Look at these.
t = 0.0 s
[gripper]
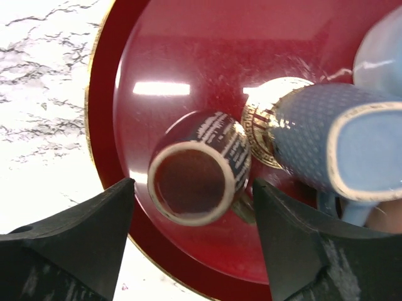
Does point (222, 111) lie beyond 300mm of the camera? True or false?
False

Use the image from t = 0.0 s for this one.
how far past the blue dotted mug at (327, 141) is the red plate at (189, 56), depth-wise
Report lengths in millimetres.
Roughly 84mm farther from the camera.

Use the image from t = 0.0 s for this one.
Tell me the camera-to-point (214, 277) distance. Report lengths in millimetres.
Approximately 211mm.

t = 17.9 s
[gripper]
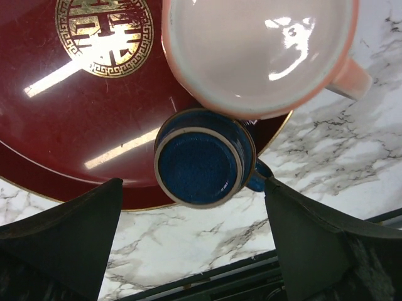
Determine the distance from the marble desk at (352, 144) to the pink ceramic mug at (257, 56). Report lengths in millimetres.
~182mm

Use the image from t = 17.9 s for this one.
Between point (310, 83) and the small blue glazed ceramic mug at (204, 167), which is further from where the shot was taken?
The small blue glazed ceramic mug at (204, 167), it's more distant.

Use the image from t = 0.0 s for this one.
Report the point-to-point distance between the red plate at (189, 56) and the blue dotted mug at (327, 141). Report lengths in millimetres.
Best guess: 126mm.

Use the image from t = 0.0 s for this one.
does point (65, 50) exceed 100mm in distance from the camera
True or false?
True

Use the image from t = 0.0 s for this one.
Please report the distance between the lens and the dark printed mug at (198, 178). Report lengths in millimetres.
113mm from the camera.

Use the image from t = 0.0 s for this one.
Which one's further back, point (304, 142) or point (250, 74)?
Point (250, 74) is further.

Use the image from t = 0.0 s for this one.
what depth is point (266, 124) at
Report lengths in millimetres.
Depth: 190mm.

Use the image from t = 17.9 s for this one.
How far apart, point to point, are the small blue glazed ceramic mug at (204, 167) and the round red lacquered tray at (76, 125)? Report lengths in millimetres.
About 137mm, straight-line.

